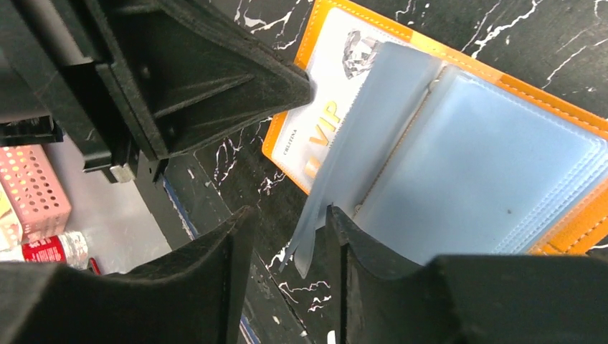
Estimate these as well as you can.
Along the camera's viewing axis, point 550,227 is 0.11 m out.
From the camera, point 57,231 is more distant than point 65,125 by 0.52 m.
The real-world distance between point 589,48 and point 550,227 is approximately 0.06 m.
